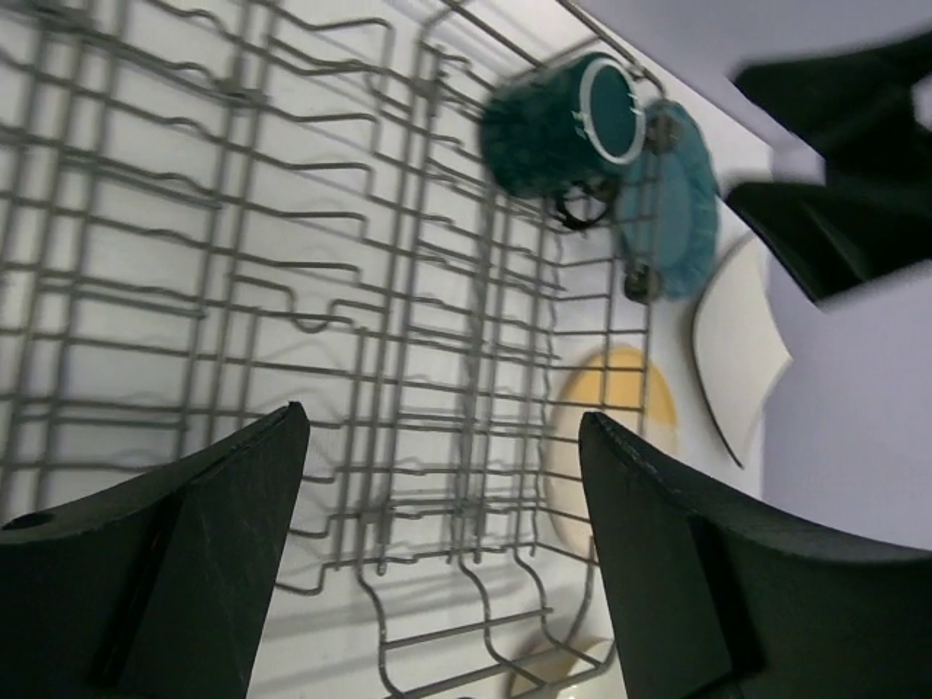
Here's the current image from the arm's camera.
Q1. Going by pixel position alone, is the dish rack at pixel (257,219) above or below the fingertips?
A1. Above

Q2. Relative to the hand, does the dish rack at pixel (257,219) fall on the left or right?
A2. Left

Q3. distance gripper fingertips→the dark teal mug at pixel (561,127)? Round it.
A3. 29 cm

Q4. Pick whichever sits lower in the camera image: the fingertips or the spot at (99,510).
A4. The spot at (99,510)

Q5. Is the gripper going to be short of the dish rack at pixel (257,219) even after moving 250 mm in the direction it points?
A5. No

